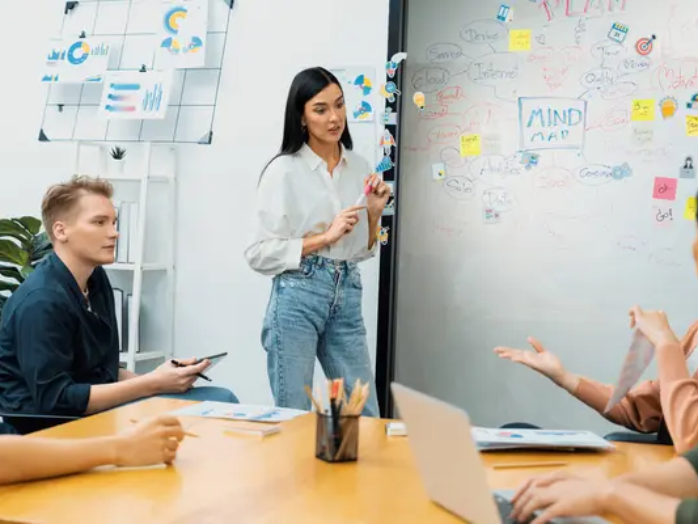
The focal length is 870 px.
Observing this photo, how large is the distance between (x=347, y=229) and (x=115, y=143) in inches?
65.7

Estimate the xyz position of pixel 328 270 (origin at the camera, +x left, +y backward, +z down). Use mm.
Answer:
(69, -2850, 28)

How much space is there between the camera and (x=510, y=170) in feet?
11.3

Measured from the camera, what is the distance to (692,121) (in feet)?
10.6

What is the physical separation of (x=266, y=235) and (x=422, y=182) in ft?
3.08

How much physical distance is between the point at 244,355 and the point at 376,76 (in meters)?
1.35

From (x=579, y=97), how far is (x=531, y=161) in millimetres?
304

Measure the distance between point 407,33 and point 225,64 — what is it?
839 millimetres

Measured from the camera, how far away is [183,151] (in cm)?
394

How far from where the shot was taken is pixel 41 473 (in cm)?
141

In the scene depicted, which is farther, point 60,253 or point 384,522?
point 60,253

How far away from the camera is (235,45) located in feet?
12.6

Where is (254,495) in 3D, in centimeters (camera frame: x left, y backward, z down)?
(15, -136, 37)

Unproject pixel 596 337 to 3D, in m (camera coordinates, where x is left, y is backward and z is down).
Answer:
(-0.96, -3.38, 0.29)

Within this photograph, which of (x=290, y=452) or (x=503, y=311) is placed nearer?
(x=290, y=452)

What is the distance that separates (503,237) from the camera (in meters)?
3.48

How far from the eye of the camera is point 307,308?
2812 millimetres

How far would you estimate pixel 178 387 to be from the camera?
2.27m

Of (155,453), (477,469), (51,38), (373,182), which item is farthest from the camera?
(51,38)

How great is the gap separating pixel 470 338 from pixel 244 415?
1.78m

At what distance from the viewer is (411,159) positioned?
11.8 feet

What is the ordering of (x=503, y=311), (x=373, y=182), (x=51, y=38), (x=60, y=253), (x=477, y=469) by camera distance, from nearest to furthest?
(x=477, y=469) < (x=60, y=253) < (x=373, y=182) < (x=503, y=311) < (x=51, y=38)
